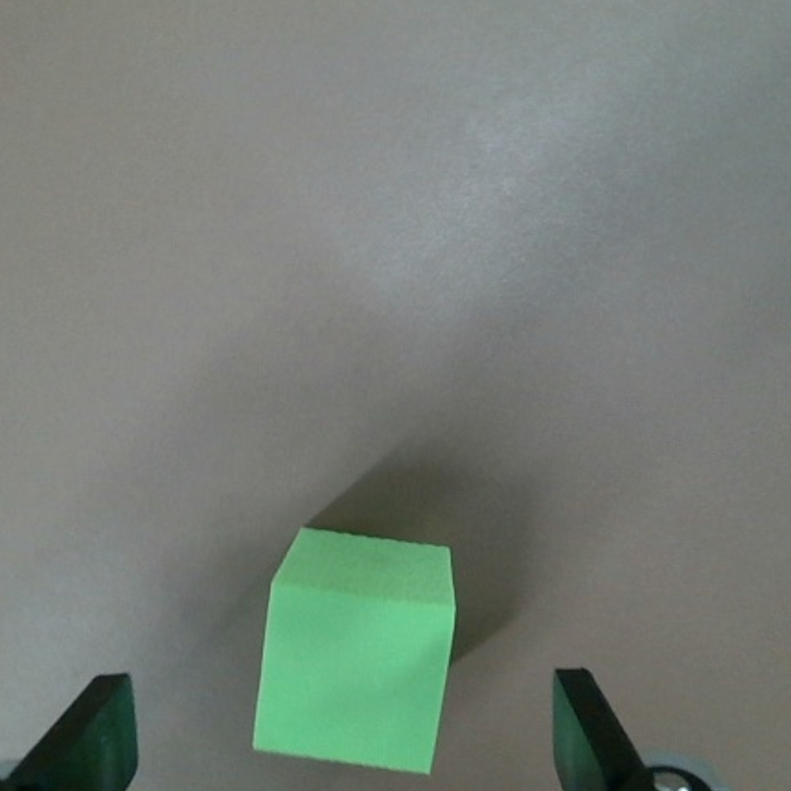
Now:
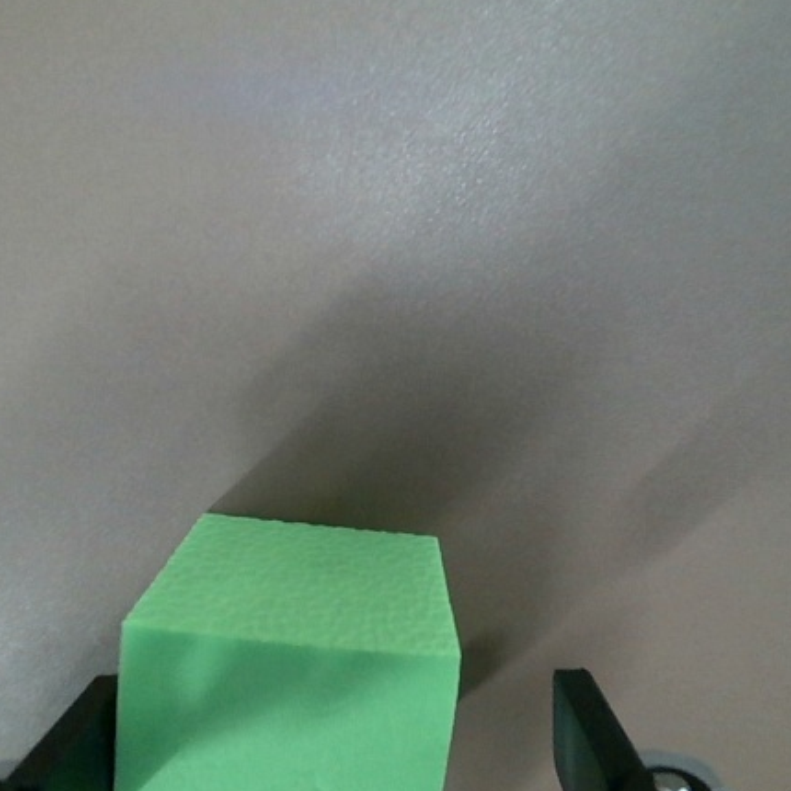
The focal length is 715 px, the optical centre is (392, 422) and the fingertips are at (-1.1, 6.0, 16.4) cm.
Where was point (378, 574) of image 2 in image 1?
[411, 567]
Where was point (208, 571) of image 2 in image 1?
[311, 560]
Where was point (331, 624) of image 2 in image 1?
[383, 590]
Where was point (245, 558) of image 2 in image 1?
[332, 554]
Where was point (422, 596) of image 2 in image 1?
[436, 579]
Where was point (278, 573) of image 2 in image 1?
[352, 563]
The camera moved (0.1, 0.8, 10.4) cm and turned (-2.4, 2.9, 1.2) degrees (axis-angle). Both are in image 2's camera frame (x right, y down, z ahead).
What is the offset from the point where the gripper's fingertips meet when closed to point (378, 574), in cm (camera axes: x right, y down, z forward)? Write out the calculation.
Same point in image 1: (411, 567)
Lens distortion: small
Corrected for the turn = (411, 567) rotated by (2.4, -2.9, -1.2) degrees = (377, 536)
Shift in y = 536 - 574 = -38 px
Pixels from centre = 536 - 422 = 114 px
Depth = (focal length * move down - pixels from centre * move ahead) / shift = (715 * 0.8 - 114 * 10.4) / (-38) = (572 - 1185.6) / (-38) = -613.6 / (-38) = 16.1 cm
Right of the camera = (x - centre x) * depth / focal length = (378 - 392) * 16.1 / 715 = -0.3 cm
Down from the camera = (y - centre y) * depth / focal length = (574 - 422) * 16.1 / 715 = 3.4 cm
Offset = (right, down, depth) - fingertips = (-0.3, 3.4, 16.1) - (-1.1, 6.0, 16.4) = (0.8, -2.6, -0.3) cm
Between the fingers? no
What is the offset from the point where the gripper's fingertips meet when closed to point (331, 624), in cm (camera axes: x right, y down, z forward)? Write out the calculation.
Same point in image 1: (383, 590)
Lens distortion: small
Corrected for the turn = (383, 590) rotated by (2.4, -2.9, -1.2) degrees = (350, 559)
Shift in y = 559 - 624 = -65 px
Pixels from centre = 559 - 422 = 137 px
Depth = (focal length * move down - pixels from centre * move ahead) / shift = (715 * 0.8 - 137 * 10.4) / (-65) = (572 - 1424.8) / (-65) = -852.8 / (-65) = 13.1 cm
Right of the camera = (x - centre x) * depth / focal length = (331 - 392) * 13.1 / 715 = -1.1 cm
Down from the camera = (y - centre y) * depth / focal length = (624 - 422) * 13.1 / 715 = 3.7 cm
Offset = (right, down, depth) - fingertips = (-1.1, 3.7, 13.1) - (-1.1, 6.0, 16.4) = (0.0, -2.3, -3.3) cm
Between the fingers? no
